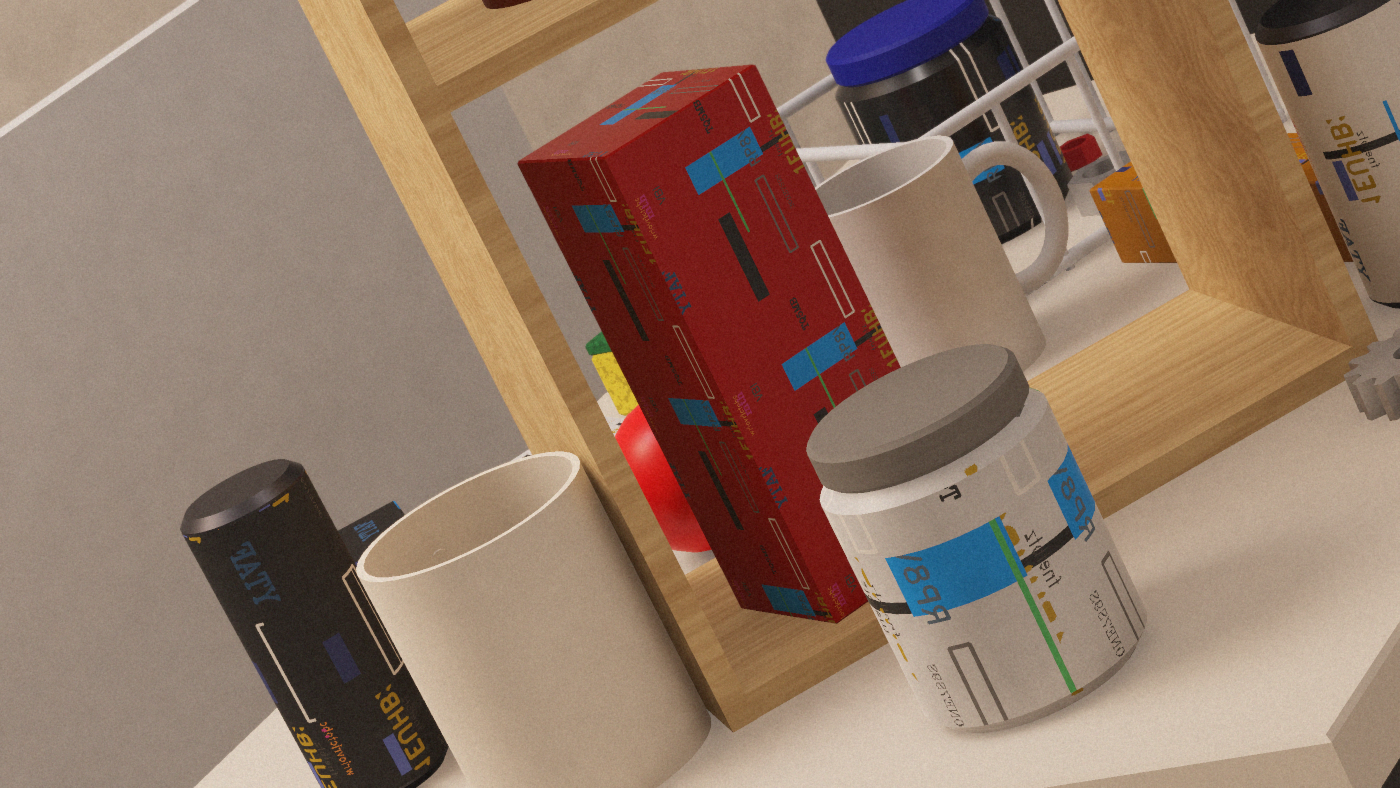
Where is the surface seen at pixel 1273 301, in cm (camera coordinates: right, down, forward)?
(22.3, -3.6, 148.9)

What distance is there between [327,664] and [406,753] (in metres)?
0.049

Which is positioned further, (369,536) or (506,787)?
(369,536)

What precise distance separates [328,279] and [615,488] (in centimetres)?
72.5

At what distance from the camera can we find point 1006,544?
1.253m

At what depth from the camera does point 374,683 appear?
1.475 m

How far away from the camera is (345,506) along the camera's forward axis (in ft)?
6.686

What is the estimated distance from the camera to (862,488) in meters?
1.258

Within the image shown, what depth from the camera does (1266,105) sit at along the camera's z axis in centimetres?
140.7

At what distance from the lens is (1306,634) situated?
124.2 cm

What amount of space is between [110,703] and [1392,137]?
748 mm

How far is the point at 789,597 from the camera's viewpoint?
1432mm

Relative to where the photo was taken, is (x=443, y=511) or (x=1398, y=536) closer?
(x=1398, y=536)

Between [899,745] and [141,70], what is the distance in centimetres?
81.4

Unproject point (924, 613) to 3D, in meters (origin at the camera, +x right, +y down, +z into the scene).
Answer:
(0.074, 0.073, 1.266)

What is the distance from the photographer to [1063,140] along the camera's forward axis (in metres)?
1.917

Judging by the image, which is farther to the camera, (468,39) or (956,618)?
(468,39)
